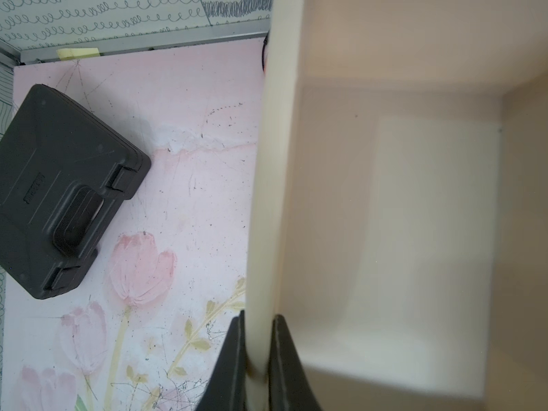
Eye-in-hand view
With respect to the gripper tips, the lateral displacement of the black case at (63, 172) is twenty-six centimetres left.
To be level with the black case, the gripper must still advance twenty-three centimetres.
